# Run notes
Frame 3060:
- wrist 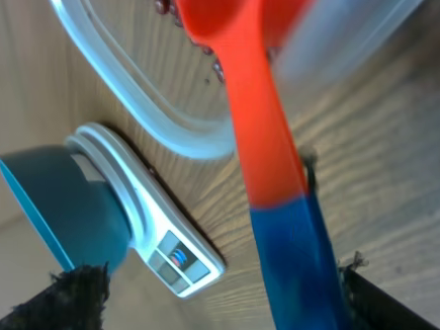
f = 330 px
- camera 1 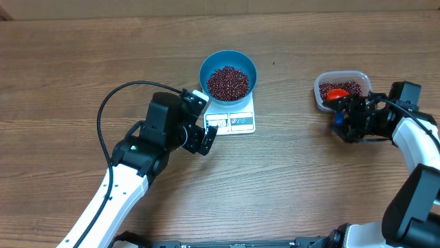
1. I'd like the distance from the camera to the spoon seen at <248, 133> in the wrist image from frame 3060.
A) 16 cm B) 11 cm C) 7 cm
C) 7 cm
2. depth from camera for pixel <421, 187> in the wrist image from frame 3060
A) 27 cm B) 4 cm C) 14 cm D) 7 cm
C) 14 cm
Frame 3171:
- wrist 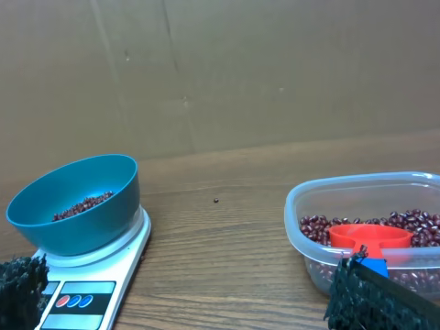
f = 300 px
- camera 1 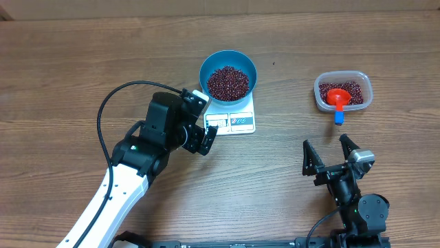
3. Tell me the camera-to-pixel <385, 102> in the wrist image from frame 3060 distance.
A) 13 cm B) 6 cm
A) 13 cm
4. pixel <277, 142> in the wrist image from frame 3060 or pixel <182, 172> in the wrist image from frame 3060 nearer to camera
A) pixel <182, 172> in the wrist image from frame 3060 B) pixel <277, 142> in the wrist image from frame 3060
B) pixel <277, 142> in the wrist image from frame 3060
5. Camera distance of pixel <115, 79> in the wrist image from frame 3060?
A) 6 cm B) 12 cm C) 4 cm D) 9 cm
B) 12 cm
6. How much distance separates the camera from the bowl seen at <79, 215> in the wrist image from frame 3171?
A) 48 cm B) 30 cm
B) 30 cm
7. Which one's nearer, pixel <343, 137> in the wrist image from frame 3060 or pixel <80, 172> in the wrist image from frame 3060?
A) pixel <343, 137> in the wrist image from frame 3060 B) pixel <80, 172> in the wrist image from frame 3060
A) pixel <343, 137> in the wrist image from frame 3060
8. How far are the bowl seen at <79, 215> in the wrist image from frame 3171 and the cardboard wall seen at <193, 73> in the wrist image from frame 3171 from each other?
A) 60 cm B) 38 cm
B) 38 cm
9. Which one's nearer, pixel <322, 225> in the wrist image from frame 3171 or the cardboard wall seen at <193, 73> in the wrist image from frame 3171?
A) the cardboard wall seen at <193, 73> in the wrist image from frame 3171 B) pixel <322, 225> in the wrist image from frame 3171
B) pixel <322, 225> in the wrist image from frame 3171
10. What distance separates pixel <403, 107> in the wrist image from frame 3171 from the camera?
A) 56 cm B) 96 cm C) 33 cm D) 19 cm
A) 56 cm
